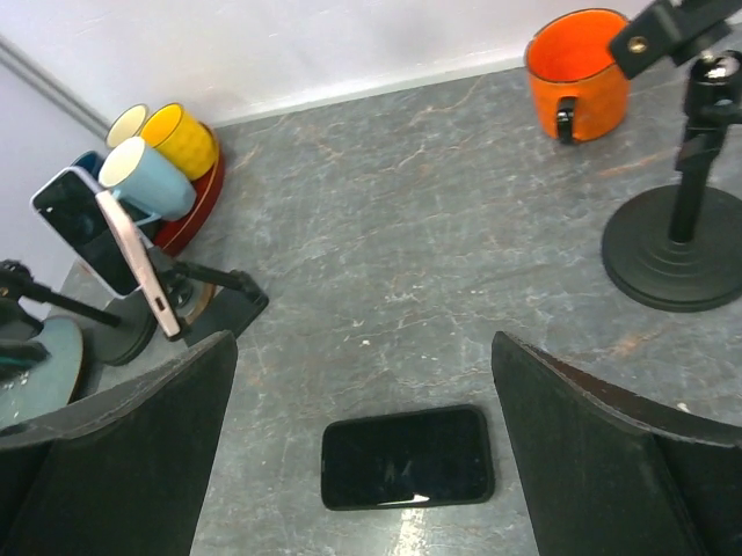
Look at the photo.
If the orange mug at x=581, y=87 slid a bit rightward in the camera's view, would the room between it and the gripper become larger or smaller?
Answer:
Larger.
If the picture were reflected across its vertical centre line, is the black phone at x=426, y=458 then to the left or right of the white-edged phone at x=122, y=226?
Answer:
Left.
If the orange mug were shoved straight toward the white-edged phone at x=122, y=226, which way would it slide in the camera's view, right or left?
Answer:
Left.
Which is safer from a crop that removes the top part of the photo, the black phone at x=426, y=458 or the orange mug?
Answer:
The black phone.
